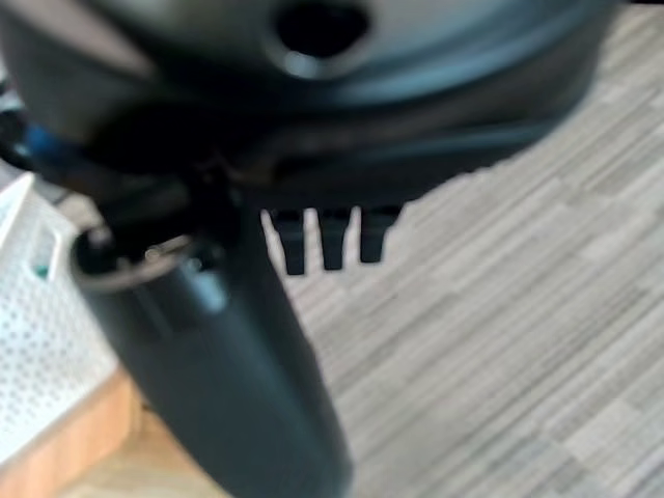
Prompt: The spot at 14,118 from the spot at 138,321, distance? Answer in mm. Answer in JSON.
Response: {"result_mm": 272}

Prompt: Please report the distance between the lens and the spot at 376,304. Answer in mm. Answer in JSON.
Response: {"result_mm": 707}

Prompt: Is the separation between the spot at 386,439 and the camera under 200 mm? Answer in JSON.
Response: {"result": false}

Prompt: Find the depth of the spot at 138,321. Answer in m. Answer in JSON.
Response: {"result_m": 0.05}

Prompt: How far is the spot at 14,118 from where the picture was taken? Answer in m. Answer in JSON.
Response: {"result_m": 0.22}

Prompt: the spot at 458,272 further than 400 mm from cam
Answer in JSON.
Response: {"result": true}

